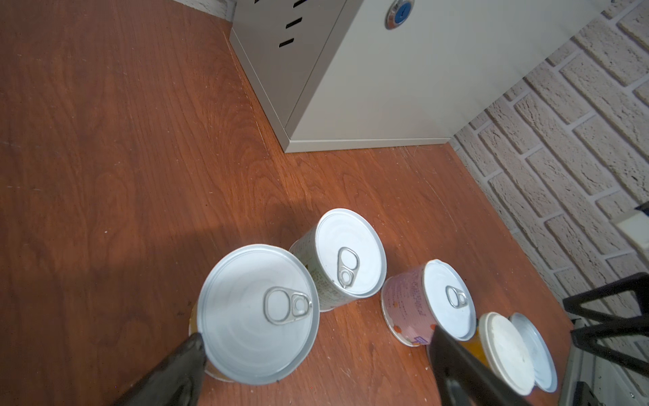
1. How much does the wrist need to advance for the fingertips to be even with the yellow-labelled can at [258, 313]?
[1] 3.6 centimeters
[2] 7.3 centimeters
1
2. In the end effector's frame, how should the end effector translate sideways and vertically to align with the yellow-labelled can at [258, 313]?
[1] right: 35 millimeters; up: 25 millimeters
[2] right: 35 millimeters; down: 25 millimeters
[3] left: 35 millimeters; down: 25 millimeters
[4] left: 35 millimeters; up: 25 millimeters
3
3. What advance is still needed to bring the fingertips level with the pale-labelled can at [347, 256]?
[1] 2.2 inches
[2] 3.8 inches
2
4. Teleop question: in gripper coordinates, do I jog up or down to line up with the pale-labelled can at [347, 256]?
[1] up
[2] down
2
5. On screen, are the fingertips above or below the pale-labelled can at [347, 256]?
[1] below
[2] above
1
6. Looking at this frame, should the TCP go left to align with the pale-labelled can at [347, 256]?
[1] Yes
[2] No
2
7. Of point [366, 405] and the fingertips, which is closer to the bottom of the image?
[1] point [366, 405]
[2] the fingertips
1
